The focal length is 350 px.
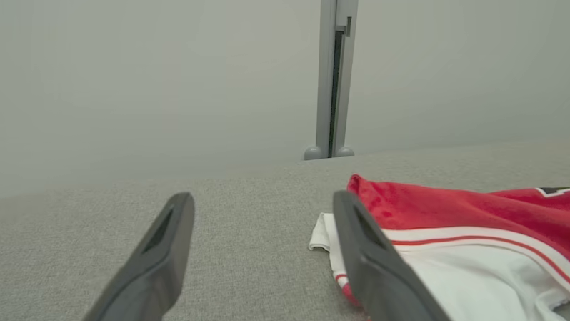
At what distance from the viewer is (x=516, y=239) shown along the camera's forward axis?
22.4cm

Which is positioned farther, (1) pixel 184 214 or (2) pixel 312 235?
(2) pixel 312 235

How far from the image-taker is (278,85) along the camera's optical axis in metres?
0.709

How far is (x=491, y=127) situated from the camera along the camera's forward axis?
2.652 ft

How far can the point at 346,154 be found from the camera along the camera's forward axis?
0.783m

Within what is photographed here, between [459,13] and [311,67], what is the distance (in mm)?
298

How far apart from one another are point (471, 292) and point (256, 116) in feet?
1.903

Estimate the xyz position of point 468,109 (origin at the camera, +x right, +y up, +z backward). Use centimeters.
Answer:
(39.9, 11.0, -77.9)

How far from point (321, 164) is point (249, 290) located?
224 millimetres

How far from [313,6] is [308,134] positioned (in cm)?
25.4

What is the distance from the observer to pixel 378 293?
0.076 meters

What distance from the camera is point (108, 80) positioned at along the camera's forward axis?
651 mm

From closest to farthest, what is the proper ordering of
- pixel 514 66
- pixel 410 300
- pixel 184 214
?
pixel 410 300 < pixel 184 214 < pixel 514 66

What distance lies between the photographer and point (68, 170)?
715mm

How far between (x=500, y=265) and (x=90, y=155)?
733mm

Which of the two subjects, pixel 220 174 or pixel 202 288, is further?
pixel 220 174

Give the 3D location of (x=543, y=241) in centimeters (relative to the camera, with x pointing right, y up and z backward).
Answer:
(16.7, -5.2, -22.4)

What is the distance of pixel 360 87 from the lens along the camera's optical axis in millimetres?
725

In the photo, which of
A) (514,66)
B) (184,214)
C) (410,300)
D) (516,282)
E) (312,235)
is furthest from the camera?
(514,66)

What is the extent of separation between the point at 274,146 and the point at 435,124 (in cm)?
35.8

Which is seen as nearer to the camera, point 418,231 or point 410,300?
point 410,300

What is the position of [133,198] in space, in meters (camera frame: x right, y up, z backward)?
(-0.168, -0.042, -0.380)

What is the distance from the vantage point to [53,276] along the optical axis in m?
0.265
